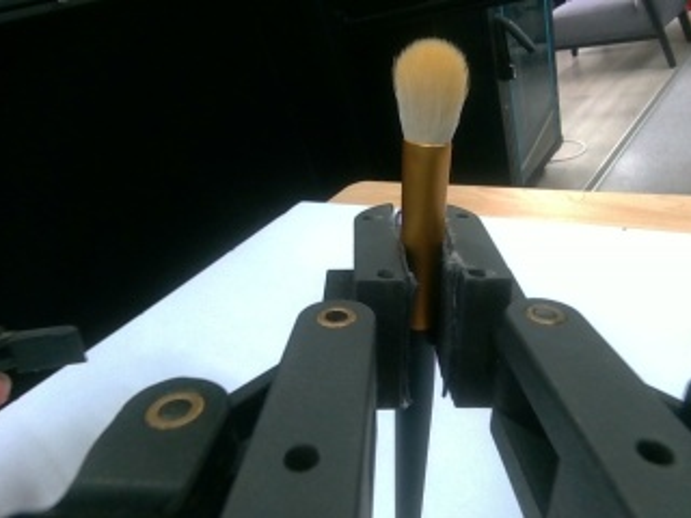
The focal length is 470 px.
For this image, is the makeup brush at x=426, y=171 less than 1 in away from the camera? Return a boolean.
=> False
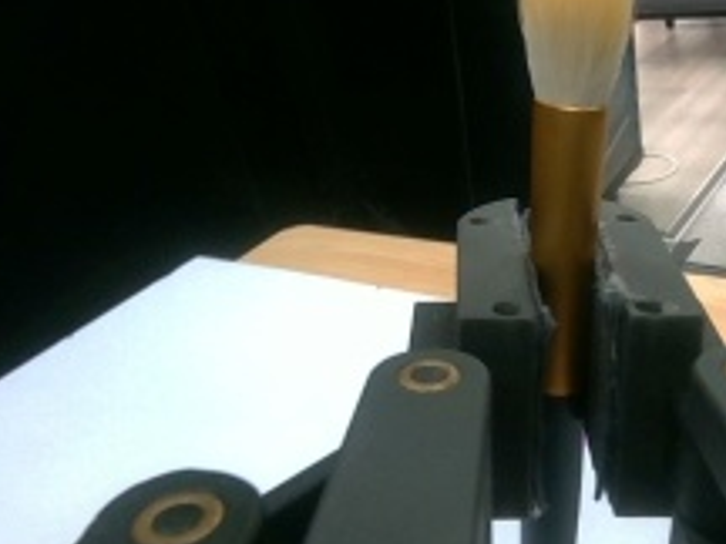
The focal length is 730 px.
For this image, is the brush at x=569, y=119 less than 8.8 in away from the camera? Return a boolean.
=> True
